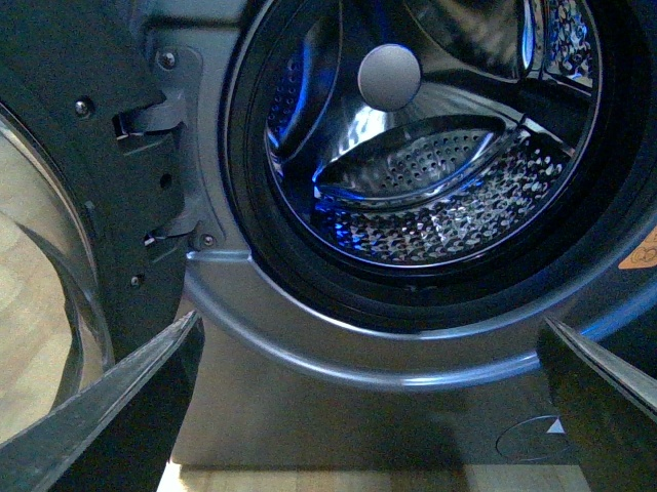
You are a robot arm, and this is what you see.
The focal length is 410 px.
The spot at <163, 301> lies at roughly 0.335 meters from the camera.
The distance of the spot at <187, 185> from the spot at <594, 251> is about 0.389 meters.
The range from the camera to the spot at <547, 223> is 0.449 meters.
The z-distance from the camera to the spot at <447, 360> is 0.473 meters.
The scene depth at the spot at <595, 337> is 0.442 meters.
